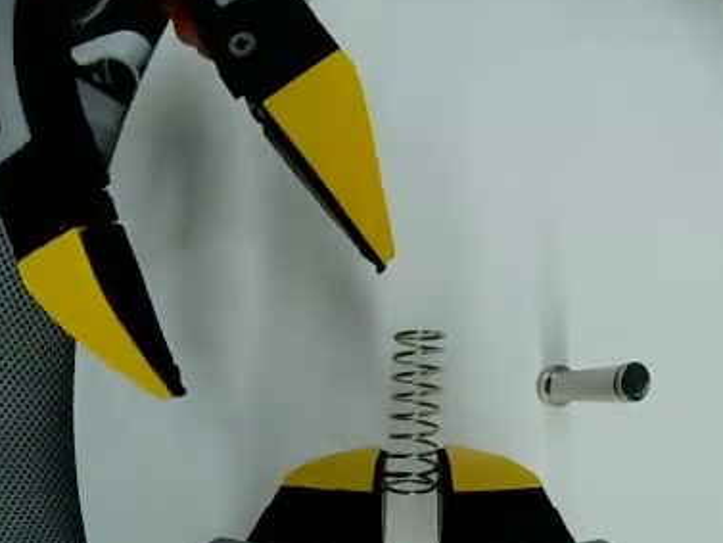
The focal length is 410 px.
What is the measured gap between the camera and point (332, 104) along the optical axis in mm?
80

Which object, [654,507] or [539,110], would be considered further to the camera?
[539,110]

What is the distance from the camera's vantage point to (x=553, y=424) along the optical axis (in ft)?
0.469

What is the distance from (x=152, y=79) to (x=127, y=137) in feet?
0.142

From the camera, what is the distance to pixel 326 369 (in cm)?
15.5

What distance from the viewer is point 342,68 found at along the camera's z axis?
0.078 meters

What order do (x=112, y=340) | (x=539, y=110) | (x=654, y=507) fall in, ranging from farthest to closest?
(x=539, y=110) > (x=654, y=507) > (x=112, y=340)

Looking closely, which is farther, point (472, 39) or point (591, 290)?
point (472, 39)

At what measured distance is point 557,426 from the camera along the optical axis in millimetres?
143

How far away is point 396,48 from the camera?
200 millimetres

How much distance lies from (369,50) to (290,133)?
0.153 meters

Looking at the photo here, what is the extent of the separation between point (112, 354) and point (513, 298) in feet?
0.472

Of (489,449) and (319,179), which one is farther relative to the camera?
(489,449)

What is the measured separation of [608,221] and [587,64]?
0.108 m

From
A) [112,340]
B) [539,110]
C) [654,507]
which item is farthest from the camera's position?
[539,110]

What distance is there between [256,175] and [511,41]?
164 millimetres

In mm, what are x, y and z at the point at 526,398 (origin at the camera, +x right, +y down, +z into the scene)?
(65, 51, 147)

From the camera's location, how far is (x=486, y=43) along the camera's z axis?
0.656 feet

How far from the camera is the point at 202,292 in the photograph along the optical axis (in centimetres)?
16.7

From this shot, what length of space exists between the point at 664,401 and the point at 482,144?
5.89 inches

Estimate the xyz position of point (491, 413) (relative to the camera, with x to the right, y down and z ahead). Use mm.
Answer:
(50, 56, 146)

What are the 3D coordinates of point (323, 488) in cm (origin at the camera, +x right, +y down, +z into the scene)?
(-1.0, 4.9, 8.3)

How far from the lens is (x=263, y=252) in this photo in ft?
0.560
